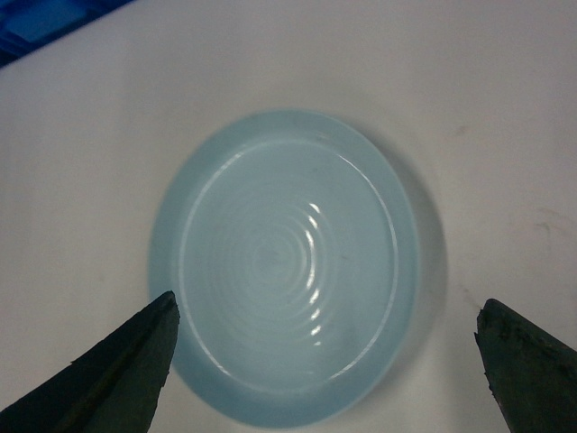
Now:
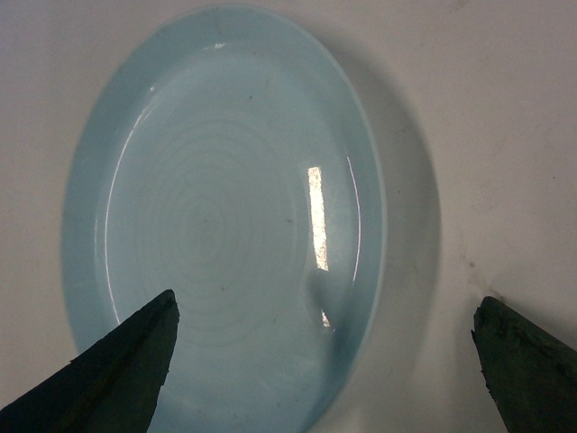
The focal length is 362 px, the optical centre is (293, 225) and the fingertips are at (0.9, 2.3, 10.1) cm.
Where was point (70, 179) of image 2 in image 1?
[155, 214]
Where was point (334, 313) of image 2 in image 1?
[376, 319]
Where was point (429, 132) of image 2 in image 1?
[440, 206]
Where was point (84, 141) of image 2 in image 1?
[170, 186]
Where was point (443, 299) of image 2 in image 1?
[448, 311]
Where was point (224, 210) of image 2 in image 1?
[291, 246]
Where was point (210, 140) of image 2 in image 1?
[280, 195]
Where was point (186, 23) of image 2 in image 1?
[270, 114]
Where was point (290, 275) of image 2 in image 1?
[343, 294]
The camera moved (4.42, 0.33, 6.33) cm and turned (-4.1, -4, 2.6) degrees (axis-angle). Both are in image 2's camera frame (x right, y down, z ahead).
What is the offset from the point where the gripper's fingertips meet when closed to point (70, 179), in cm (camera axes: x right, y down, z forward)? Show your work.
Same point in image 1: (155, 214)
Lens distortion: small
Corrected for the turn = (155, 214) rotated by (4.1, 4, -2.6) degrees = (182, 194)
Parallax in x = 182 - 70 = 112 px
Pixels from centre = 182 - 293 = -111 px
Depth = (focal length × move right - pixels from centre × move ahead) / parallax = (362 × 4.42 - (-111) × 6.33) / 112 = (1600.04 - (-702.63)) / 112 = 2302.67 / 112 = 20.6 cm
Right of the camera = (x - centre x) × depth / focal length = (70 - 293) × 20.6 / 362 = -12.7 cm
Down from the camera = (y - centre y) × depth / focal length = (179 - 225) × 20.6 / 362 = -2.6 cm
Offset = (right, down, depth) - fingertips = (-12.7, -2.6, 20.6) - (0.9, 2.3, 10.1) = (-13.6, -4.9, 10.5) cm
Would the fingertips close on that exact spot? no
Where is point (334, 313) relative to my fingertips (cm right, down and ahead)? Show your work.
Same point in image 1: (376, 319)
Lens distortion: small
Corrected for the turn = (376, 319) rotated by (4.1, 4, -2.6) degrees = (405, 289)
Parallax in x = 405 - 334 = 71 px
Pixels from centre = 405 - 293 = 112 px
Depth = (focal length × move right - pixels from centre × move ahead) / parallax = (362 × 4.42 - 112 × 6.33) / 71 = (1600.04 - 708.96) / 71 = 891.08 / 71 = 12.6 cm
Right of the camera = (x - centre x) × depth / focal length = (334 - 293) × 12.6 / 362 = 1.4 cm
Down from the camera = (y - centre y) × depth / focal length = (313 - 225) × 12.6 / 362 = 3.1 cm
Offset = (right, down, depth) - fingertips = (1.4, 3.1, 12.6) - (0.9, 2.3, 10.1) = (0.5, 0.8, 2.5) cm
Would the fingertips close on that exact spot? no
